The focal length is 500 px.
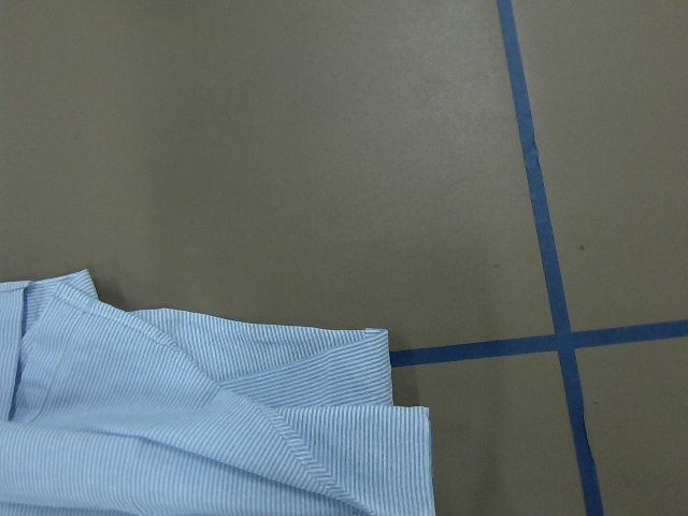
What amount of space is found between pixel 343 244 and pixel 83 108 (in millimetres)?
225

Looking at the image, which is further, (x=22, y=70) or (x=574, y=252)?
(x=22, y=70)

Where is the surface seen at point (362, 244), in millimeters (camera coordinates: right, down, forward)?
(12, -8, 331)

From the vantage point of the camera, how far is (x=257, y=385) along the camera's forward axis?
31.5 centimetres

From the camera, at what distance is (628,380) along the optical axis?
30.0 cm

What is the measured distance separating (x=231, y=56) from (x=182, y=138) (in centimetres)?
7.2

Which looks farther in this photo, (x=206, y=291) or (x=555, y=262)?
(x=206, y=291)

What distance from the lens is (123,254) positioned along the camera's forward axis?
0.35 meters

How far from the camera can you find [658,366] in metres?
0.30

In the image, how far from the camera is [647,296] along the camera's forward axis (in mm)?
307

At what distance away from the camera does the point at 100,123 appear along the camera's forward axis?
1.210 feet

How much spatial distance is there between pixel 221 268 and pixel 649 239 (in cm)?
27.8

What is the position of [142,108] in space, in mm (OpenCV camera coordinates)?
(-150, -110, 367)

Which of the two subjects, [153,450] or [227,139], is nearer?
[153,450]

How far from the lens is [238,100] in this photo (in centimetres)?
36.0

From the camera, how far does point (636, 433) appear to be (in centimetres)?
29.4

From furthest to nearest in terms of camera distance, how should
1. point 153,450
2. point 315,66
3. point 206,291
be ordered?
point 315,66
point 206,291
point 153,450

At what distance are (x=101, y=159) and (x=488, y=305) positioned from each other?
29.2cm

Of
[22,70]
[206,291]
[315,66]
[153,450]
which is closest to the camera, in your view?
[153,450]

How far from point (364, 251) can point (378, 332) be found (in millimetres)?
56

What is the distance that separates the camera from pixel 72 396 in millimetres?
328

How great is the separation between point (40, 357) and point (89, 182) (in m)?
0.13

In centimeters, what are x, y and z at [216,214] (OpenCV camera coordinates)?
(-9.0, -2.9, 34.6)
